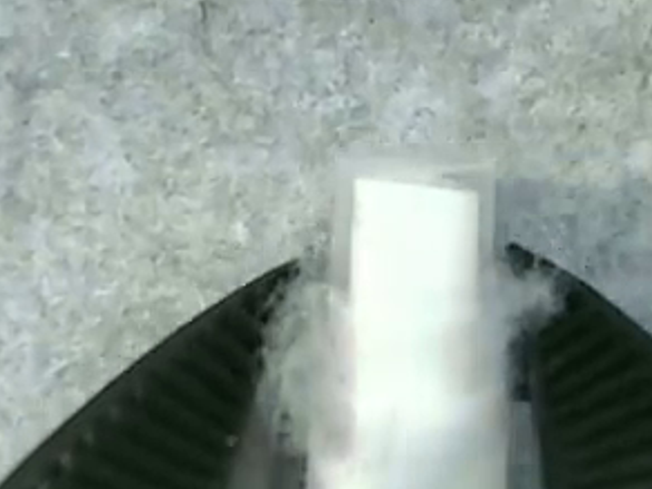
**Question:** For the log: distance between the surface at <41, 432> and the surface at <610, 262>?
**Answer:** Roughly 80 mm in a straight line.

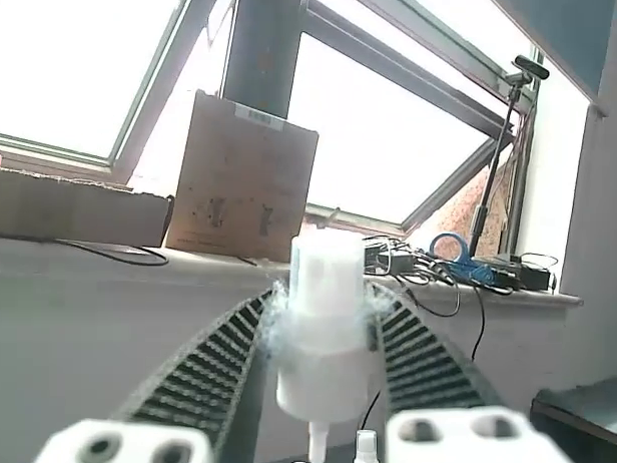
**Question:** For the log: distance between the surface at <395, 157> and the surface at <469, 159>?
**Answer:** Roughly 292 mm in a straight line.

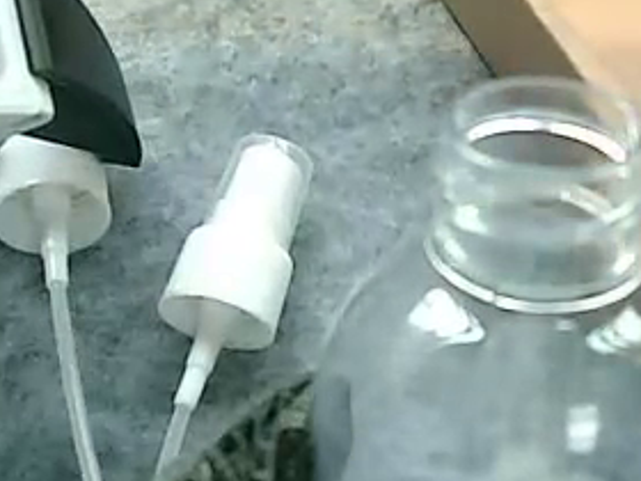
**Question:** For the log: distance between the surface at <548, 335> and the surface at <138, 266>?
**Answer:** Roughly 147 mm in a straight line.

